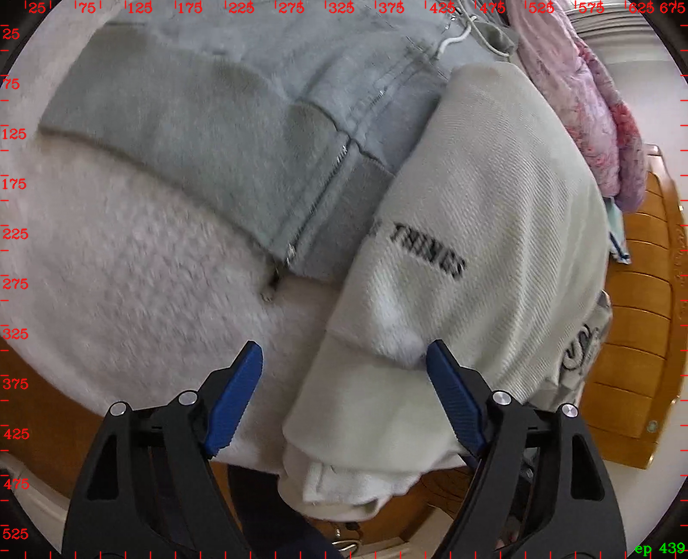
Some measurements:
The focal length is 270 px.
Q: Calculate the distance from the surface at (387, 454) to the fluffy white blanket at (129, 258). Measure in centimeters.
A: 16.5
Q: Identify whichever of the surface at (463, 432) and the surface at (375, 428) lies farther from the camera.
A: surface at (375, 428)
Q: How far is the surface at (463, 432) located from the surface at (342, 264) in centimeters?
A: 10.2
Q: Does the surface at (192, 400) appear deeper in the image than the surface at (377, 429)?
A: no
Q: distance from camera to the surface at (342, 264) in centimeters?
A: 14.3
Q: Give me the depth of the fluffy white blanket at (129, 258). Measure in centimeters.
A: 9.5
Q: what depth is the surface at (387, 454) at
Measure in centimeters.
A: 11.7
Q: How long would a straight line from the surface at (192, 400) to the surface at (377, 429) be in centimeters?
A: 8.9
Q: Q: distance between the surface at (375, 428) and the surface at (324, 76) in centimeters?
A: 19.7
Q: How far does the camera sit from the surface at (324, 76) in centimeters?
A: 12.4
